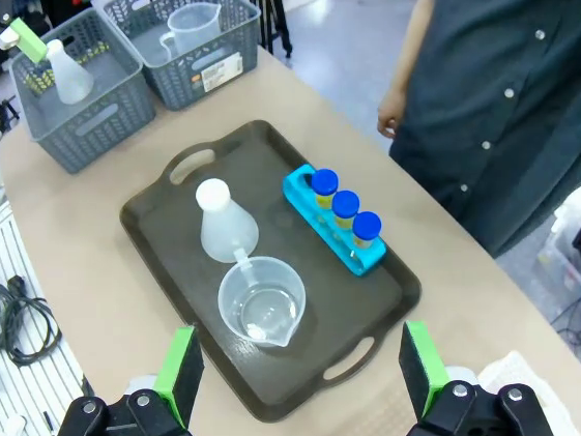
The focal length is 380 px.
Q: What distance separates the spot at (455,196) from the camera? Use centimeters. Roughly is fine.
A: 62 centimeters.
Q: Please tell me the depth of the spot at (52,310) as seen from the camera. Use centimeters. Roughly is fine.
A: 51 centimeters.
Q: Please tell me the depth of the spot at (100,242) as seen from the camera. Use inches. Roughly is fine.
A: 22 inches.
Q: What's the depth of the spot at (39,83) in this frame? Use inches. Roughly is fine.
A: 27 inches.
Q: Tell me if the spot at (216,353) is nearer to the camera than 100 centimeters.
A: Yes.
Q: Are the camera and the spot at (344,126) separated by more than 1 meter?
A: No.
